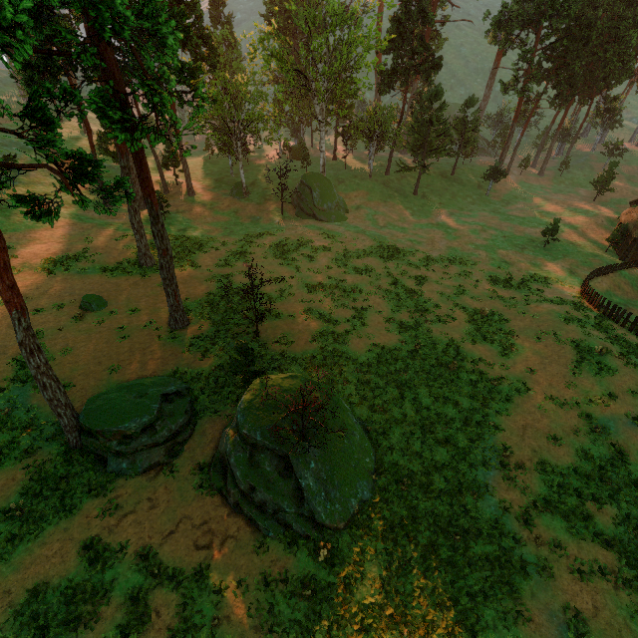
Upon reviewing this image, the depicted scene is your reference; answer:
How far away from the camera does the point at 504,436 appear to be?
1762 centimetres

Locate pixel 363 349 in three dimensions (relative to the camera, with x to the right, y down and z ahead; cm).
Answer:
(314, 215, 2258)

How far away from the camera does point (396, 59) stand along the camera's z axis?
1625 inches

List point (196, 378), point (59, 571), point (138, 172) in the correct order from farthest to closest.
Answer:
point (196, 378)
point (138, 172)
point (59, 571)

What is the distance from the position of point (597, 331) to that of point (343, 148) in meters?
60.6

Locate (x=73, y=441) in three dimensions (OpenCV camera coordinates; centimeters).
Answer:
(-1192, 592, 1548)

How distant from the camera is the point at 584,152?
6788 cm

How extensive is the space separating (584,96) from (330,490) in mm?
80517

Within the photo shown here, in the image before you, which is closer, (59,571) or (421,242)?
(59,571)

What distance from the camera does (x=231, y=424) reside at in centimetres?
1546

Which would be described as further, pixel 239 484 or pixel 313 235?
pixel 313 235

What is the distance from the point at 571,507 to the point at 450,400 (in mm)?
7043

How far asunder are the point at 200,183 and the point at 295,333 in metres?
38.4

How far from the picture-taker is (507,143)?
52.5 m

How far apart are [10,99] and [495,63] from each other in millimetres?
96019

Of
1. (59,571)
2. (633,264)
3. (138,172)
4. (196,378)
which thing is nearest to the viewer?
(59,571)

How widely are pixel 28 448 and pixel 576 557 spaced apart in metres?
24.7

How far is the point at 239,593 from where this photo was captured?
1184cm

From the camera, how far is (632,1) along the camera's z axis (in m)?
44.0

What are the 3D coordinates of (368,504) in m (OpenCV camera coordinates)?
(2.23, 8.40, 14.41)

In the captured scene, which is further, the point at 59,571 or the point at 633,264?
the point at 633,264

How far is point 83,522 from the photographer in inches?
516

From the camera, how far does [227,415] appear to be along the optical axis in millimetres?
17672
